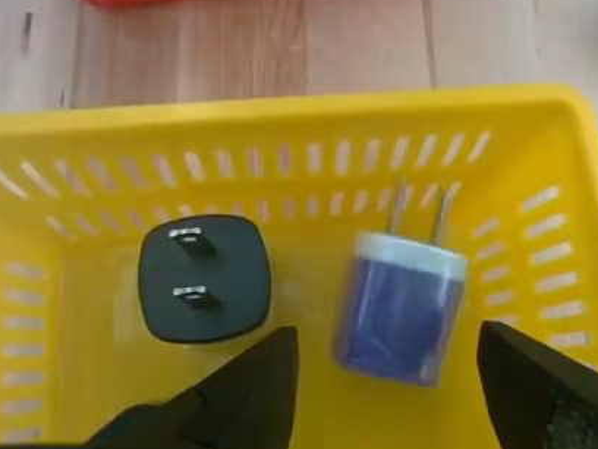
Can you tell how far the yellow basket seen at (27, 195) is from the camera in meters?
roughly 0.111 meters
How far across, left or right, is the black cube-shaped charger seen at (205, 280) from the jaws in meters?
0.043 meters to the left
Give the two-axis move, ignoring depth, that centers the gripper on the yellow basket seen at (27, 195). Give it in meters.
0.087 meters to the left, 0.031 meters up
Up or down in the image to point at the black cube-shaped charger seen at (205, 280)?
up
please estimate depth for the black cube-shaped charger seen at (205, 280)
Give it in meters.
roughly 0.107 meters
